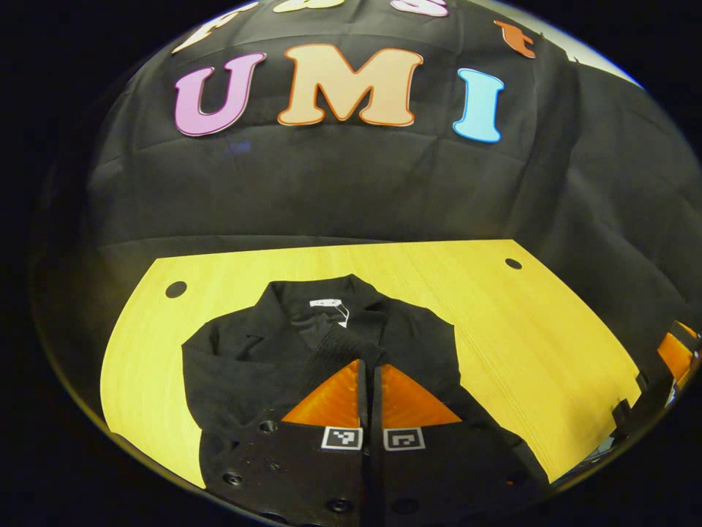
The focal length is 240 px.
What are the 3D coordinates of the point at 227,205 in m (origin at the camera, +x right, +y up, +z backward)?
(-0.350, 0.184, -0.570)

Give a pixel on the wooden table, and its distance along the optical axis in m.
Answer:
[536, 345], 0.285 m

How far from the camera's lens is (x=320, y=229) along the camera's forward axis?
2.154 ft

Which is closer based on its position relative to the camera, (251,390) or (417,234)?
(251,390)

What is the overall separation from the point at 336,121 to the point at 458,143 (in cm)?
33.3

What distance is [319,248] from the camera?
0.547 metres

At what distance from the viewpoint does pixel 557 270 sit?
0.556 metres

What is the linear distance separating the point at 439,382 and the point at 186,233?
777 millimetres

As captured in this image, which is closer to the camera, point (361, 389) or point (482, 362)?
point (361, 389)

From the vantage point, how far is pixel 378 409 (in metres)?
0.084

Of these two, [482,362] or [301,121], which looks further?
[301,121]

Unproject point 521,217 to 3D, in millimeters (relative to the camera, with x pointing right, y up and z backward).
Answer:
(511, 165, -553)

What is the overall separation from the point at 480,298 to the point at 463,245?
0.249 metres

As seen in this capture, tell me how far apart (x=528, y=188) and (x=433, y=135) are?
334 mm

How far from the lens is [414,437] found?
0.057 metres

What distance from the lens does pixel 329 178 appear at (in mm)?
560

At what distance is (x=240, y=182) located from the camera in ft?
1.753

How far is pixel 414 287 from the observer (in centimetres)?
43.3
